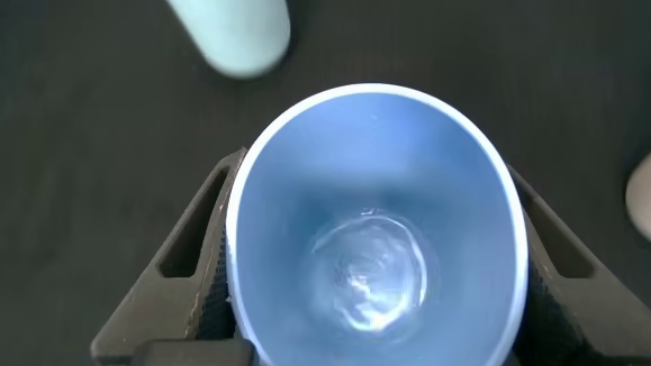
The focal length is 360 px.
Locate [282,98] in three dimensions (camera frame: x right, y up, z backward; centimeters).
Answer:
(-3.0, 5.9, -25.4)

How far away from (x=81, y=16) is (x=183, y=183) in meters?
0.189

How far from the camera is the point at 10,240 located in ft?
0.805

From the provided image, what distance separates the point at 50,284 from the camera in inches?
9.13

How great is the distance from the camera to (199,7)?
0.195m

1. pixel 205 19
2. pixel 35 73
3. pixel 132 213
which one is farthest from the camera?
pixel 35 73

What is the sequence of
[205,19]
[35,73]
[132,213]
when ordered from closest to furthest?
[205,19]
[132,213]
[35,73]

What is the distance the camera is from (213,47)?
0.229 m

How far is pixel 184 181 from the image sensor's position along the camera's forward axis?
0.799 feet

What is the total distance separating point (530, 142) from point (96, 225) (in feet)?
0.939

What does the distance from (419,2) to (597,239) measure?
0.198 metres

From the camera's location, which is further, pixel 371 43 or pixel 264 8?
pixel 371 43

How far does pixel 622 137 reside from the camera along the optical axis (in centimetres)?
21.9

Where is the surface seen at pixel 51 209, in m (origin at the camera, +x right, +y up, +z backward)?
(-0.189, -0.018, -0.249)

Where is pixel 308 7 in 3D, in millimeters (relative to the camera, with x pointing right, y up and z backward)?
(-13, 136, -279)

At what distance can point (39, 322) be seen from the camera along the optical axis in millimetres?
225

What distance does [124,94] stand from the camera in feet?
0.895

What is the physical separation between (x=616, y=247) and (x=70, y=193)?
1.131 feet

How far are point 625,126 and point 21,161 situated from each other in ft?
1.347

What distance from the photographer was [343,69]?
0.843ft

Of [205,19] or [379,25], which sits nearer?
[205,19]

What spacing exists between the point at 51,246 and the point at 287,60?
0.205 metres

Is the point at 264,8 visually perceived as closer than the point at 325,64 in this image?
Yes
